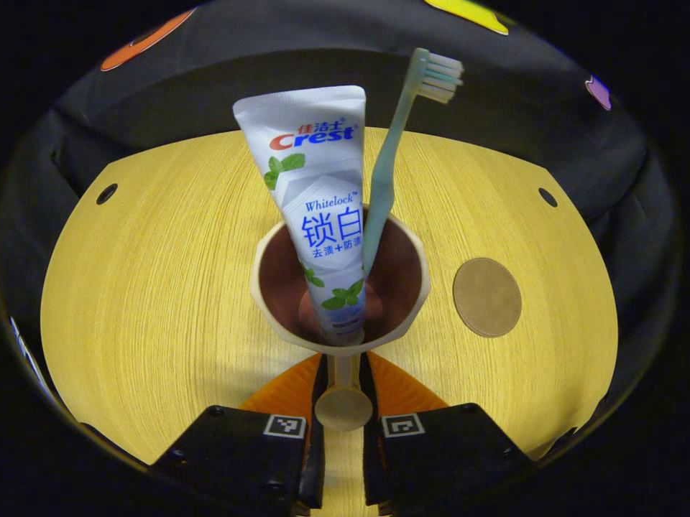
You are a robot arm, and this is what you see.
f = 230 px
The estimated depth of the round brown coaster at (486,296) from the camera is 19.6 centimeters.
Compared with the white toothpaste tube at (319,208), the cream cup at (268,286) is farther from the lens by 3.0 centimeters.
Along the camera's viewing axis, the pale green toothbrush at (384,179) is 9.0 centimeters out.
